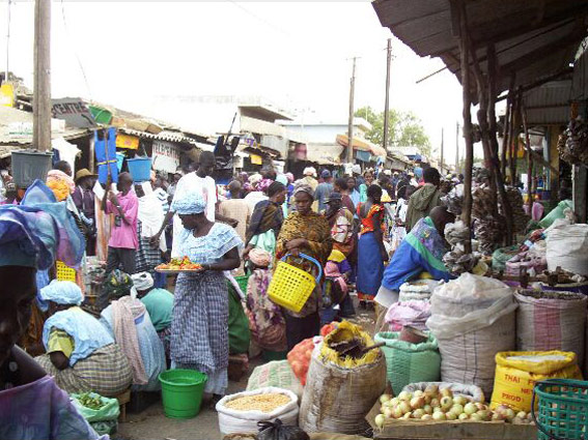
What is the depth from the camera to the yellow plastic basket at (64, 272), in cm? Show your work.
Edge pixels: (55, 272), (76, 272)
Real size across the view ~ 23.8 cm
Apparent size = 76 - 55 = 21 px
Focal length ~ 620 px
Depth = focal length * real size / apparent size = 620 * 23.8 / 21 = 702.7 cm
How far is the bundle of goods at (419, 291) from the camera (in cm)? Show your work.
Edge pixels: (400, 286), (438, 284)
Real size across the view ~ 28.6 cm
Apparent size = sqrt((438 - 400)**2 + (286 - 284)**2) = 38 px
Depth = focal length * real size / apparent size = 620 * 28.6 / 38 = 466.6 cm
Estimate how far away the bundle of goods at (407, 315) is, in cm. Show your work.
Edge pixels: (384, 316), (430, 314)
Real size across the view ~ 32.2 cm
Apparent size = sqrt((430 - 384)**2 + (316 - 314)**2) = 46 px
Depth = focal length * real size / apparent size = 620 * 32.2 / 46 = 434.0 cm
